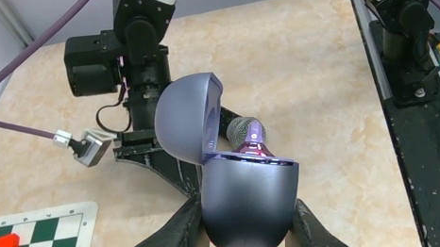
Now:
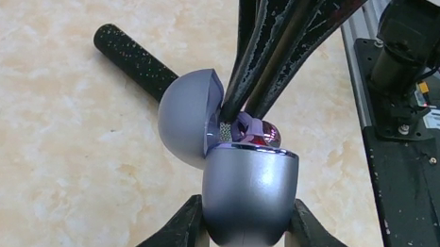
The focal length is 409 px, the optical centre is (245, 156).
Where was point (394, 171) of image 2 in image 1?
[414, 132]
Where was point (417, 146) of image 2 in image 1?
[436, 104]
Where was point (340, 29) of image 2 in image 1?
[355, 18]
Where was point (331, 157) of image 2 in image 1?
[354, 135]
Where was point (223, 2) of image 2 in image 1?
[248, 29]
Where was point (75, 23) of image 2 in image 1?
hidden
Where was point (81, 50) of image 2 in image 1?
hidden
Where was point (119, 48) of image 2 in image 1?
hidden
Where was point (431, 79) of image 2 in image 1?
out of view
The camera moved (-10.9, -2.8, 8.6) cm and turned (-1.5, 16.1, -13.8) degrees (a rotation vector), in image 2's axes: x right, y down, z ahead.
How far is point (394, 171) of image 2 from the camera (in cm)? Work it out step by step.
In image 1: (414, 132)
Lens distortion: small
Corrected for the turn = (414, 132) rotated by (1.5, -16.1, 13.8) degrees = (294, 148)
Parallax in x = 294 - 394 = -100 px
Pixels from centre = 294 - 245 = 49 px
Depth = (focal length * move right - pixels from centre * move ahead) / parallax = (409 * (-10.9) - 49 * 8.6) / (-100) = (-4458.1 - 421.4) / (-100) = -4879.5 / (-100) = 48.8 cm
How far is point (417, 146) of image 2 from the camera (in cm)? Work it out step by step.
In image 1: (436, 104)
Lens distortion: small
Corrected for the turn = (436, 104) rotated by (1.5, -16.1, 13.8) degrees = (318, 128)
Parallax in x = 318 - 417 = -99 px
Pixels from centre = 318 - 245 = 73 px
Depth = (focal length * move right - pixels from centre * move ahead) / parallax = (409 * (-10.9) - 73 * 8.6) / (-99) = (-4458.1 - 627.8) / (-99) = -5085.9 / (-99) = 51.4 cm
